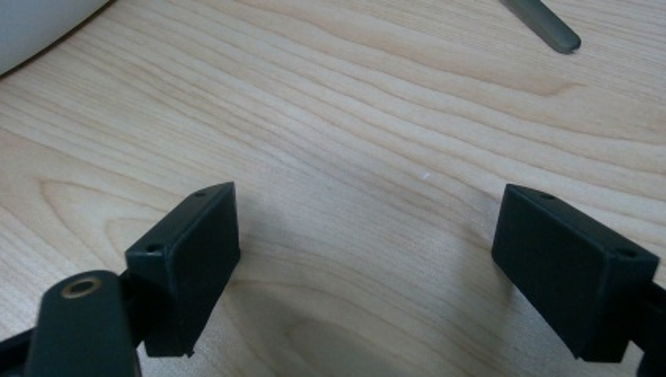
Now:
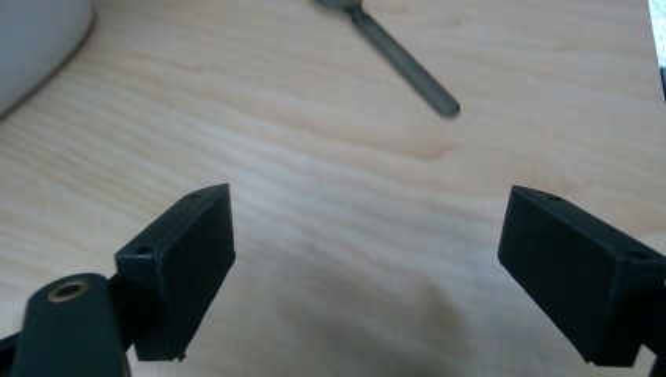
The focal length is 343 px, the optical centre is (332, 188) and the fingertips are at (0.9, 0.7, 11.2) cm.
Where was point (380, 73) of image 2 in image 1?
[487, 4]
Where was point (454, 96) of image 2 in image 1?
[575, 31]
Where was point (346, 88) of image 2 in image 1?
[446, 18]
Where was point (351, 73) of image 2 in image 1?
[451, 2]
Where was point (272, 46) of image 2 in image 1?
out of view
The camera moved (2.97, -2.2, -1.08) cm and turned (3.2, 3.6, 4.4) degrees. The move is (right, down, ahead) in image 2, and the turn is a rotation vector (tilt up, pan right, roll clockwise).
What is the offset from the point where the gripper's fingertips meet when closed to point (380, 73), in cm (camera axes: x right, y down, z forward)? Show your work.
Match in image 1: (487, 4)
Lens distortion: small
Corrected for the turn = (487, 4) rotated by (-3.2, -3.6, -4.4) degrees = (445, 22)
Disparity in x = 445 - 380 = 65 px
Pixels from centre = 445 - 332 = 113 px
Depth = (focal length · move right - pixels from centre · move ahead) / disparity = (343 · 2.97 - 113 · (-1.08)) / 65 = (1018.71 - (-122.04)) / 65 = 1140.75 / 65 = 17.6 cm
Right of the camera = (x - centre x) · depth / focal length = (380 - 332) · 17.6 / 343 = 2.5 cm
Down from the camera = (y - centre y) · depth / focal length = (73 - 188) · 17.6 / 343 = -5.9 cm
From the fingertips = (right, down, depth) - fingertips = (2.5, -5.9, 17.6) - (0.9, 0.7, 11.2) = (1.6, -6.6, 6.4) cm
Between the fingers? no
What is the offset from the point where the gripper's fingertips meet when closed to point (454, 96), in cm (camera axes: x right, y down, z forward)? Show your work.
Match in image 1: (575, 31)
Lens distortion: small
Corrected for the turn = (575, 31) rotated by (-3.2, -3.6, -4.4) degrees = (528, 43)
Disparity in x = 528 - 454 = 74 px
Pixels from centre = 528 - 332 = 196 px
Depth = (focal length · move right - pixels from centre · move ahead) / disparity = (343 · 2.97 - 196 · (-1.08)) / 74 = (1018.71 - (-211.68)) / 74 = 1230.39 / 74 = 16.6 cm
Right of the camera = (x - centre x) · depth / focal length = (454 - 332) · 16.6 / 343 = 5.9 cm
Down from the camera = (y - centre y) · depth / focal length = (96 - 188) · 16.6 / 343 = -4.5 cm
From the fingertips = (right, down, depth) - fingertips = (5.9, -4.5, 16.6) - (0.9, 0.7, 11.2) = (5.0, -5.2, 5.4) cm
Between the fingers? no
